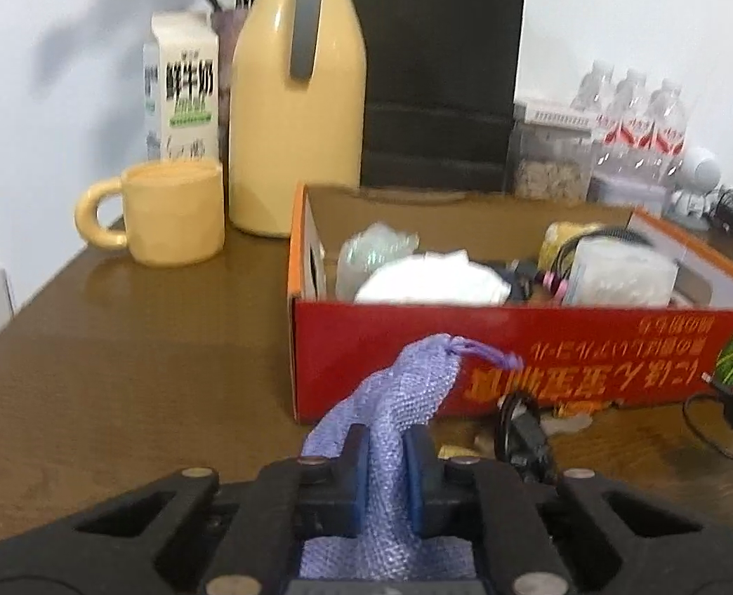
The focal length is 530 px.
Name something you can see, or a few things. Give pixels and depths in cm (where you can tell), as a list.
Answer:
- yellow mug (175, 214): 42.6 cm
- yellow thermos (298, 98): 46.0 cm
- purple mesh pouch (392, 393)
- red cardboard box (533, 358): 25.6 cm
- black paper bag (441, 70): 59.2 cm

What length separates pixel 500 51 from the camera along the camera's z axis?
1.883ft

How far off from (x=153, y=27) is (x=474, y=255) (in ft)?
1.422

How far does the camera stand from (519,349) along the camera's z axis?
25.2cm

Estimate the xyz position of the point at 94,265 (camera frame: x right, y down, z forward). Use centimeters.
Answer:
(-25.2, -3.0, 43.9)

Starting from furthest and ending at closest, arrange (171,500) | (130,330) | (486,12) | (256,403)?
(486,12)
(130,330)
(256,403)
(171,500)

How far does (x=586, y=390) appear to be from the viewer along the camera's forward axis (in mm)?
272

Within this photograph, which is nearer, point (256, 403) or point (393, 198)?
point (256, 403)

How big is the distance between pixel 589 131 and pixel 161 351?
1.777 ft

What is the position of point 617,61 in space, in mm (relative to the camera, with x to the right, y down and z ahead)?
(382, -367, 683)

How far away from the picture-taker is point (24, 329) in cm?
32.9

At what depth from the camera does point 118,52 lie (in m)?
0.655

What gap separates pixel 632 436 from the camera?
0.265m

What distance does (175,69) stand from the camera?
0.515 metres

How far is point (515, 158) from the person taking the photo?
642 mm

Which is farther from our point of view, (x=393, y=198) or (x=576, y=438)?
(x=393, y=198)

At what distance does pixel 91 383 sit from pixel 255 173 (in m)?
0.279

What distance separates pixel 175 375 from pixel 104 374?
4.8 centimetres
